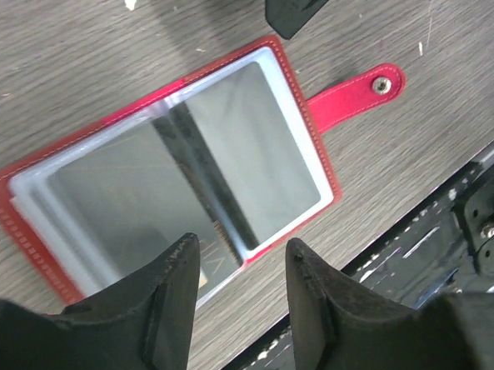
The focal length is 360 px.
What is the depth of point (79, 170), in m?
0.15
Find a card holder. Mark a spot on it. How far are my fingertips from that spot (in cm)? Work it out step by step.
Where the fingertips would meet: at (241, 245), depth ~ 14.9 cm
Card holder: at (204, 162), depth ~ 17.4 cm
Ahead = object depth - fingertip depth = 17.4 - 14.9 = 2.5 cm
Right of the fingertips ~ -1.8 cm
Down from the fingertips ~ -3.7 cm
Distance = sqrt(ahead**2 + right**2 + down**2) = sqrt(2.5**2 + (-1.8)**2 + (-3.7)**2) = 4.8 cm
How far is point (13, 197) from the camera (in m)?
0.15
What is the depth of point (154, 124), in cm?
16.0
